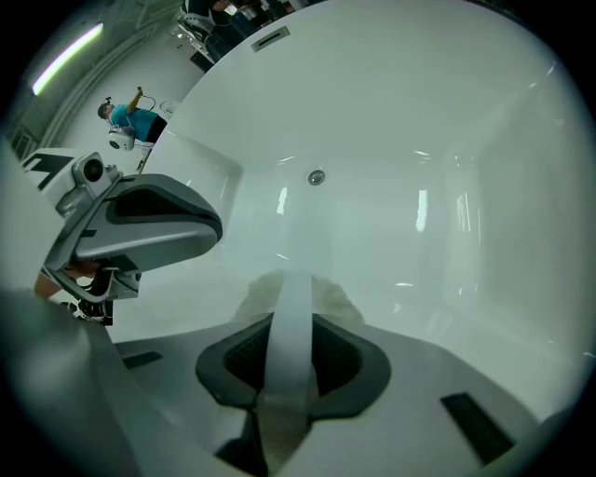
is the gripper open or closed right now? mostly closed, pinching something pale
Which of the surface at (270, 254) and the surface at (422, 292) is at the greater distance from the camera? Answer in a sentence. Of the surface at (270, 254) and the surface at (422, 292), the camera is farther from the surface at (270, 254).
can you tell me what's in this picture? a gripper holds something pale and fluffy inside a glossy white tub, with another gripper-like device at the left and a person in a blue shirt in the background.
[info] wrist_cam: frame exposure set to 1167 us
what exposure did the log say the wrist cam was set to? 1167 us
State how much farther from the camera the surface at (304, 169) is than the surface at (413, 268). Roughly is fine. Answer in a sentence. The surface at (304, 169) sits deeper in the scene than the surface at (413, 268), by 20 cm.
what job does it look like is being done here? wiping out a white tub
